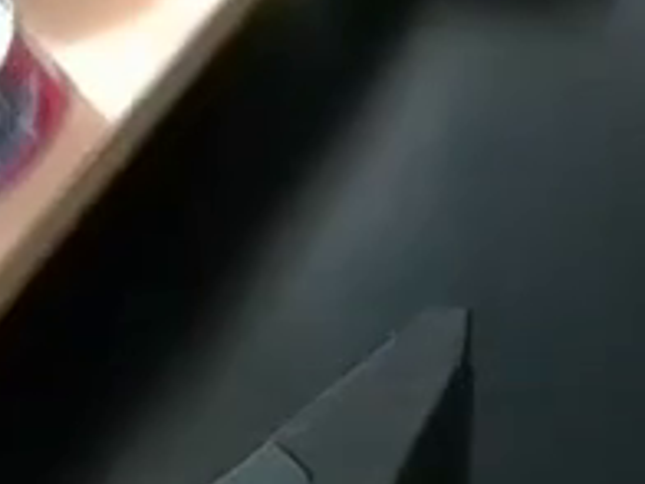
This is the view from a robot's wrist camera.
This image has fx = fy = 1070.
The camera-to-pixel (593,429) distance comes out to 0.279 meters.
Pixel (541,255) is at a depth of 0.319 meters.
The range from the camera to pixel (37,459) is 0.348 meters.
